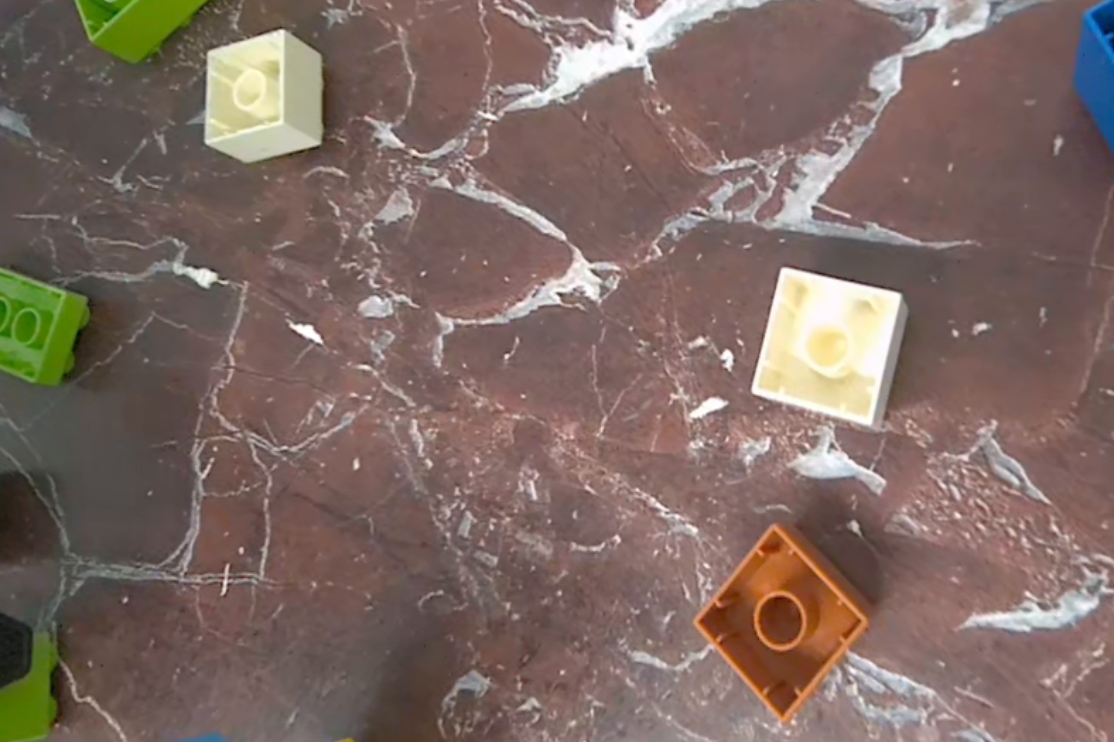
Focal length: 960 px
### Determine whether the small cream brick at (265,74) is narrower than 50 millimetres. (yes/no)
Yes

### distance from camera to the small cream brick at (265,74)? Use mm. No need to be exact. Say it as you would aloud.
Three hundred nineteen millimetres

